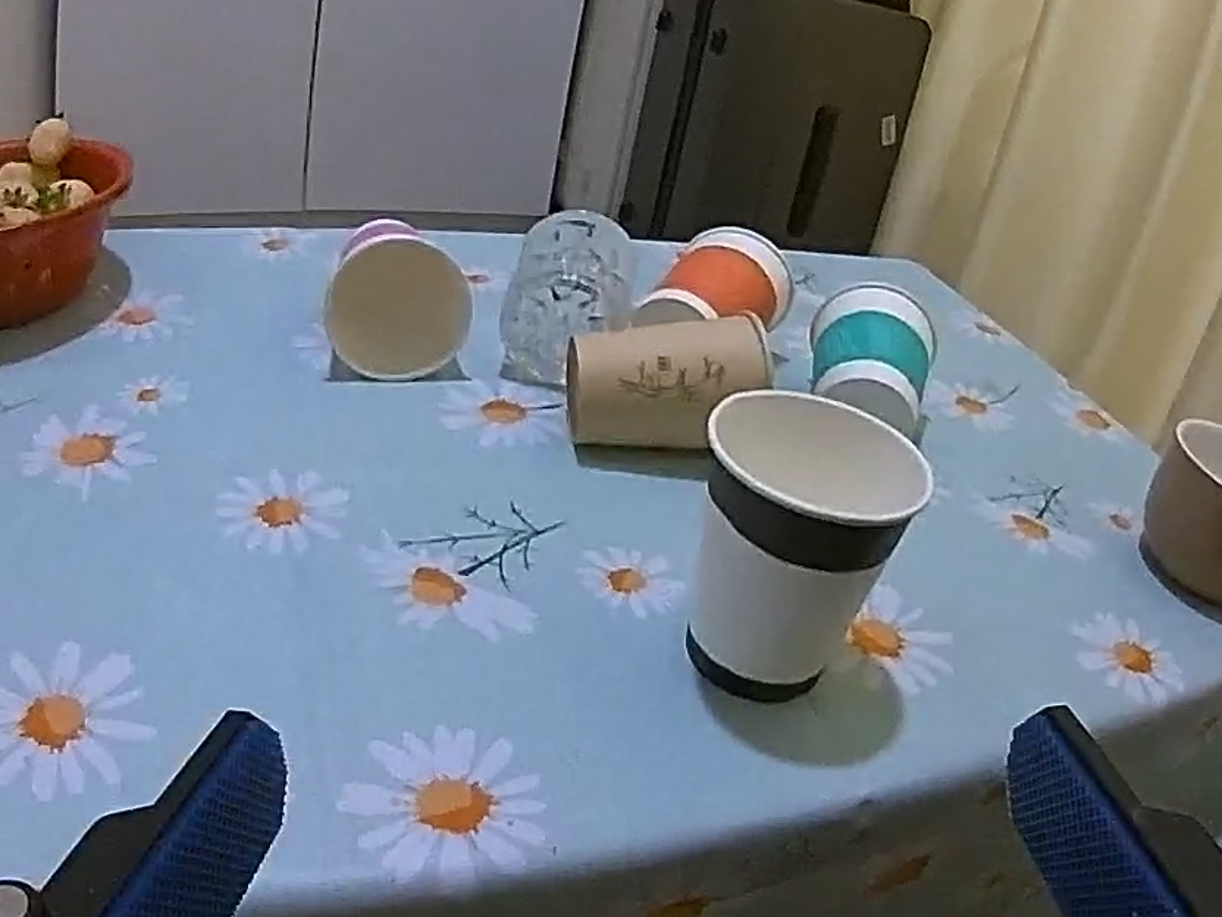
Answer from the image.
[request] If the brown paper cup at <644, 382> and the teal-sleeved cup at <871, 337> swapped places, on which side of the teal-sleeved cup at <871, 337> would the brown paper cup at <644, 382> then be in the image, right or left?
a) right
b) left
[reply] a
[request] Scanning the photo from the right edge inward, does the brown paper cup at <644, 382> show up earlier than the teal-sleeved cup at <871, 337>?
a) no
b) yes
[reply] a
